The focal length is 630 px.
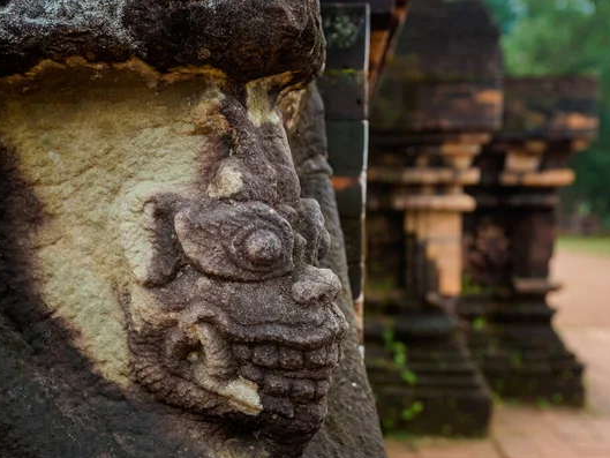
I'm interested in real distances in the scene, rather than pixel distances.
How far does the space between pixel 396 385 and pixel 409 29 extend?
1878 millimetres

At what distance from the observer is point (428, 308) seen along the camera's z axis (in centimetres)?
326

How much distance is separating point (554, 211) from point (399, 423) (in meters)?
1.67

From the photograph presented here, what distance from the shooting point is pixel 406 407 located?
3.10 metres

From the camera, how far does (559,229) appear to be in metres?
19.2

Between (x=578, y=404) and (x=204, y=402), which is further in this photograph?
(x=578, y=404)

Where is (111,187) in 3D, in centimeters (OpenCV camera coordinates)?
(-25, -5, 83)

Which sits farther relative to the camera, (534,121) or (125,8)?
(534,121)

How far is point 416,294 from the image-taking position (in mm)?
3326

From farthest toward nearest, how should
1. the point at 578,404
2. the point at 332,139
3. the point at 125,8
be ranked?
the point at 578,404 → the point at 332,139 → the point at 125,8

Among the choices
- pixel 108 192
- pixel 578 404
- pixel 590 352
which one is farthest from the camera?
pixel 590 352

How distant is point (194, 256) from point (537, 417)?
3.19m

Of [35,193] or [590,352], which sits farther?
[590,352]

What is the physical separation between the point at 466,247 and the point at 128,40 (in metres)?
3.49

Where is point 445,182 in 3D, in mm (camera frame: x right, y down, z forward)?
(745, -244, 3355)

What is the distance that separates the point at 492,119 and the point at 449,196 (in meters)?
0.46

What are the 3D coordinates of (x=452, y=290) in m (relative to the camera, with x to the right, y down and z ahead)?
(0.79, 0.33, 3.38)

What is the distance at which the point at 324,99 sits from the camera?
1578 mm

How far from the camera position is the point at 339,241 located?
1131 millimetres

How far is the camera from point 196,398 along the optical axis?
79cm

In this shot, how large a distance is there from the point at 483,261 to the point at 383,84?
1404 millimetres

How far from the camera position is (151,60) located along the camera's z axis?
73 cm

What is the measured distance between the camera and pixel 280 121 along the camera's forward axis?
89 centimetres
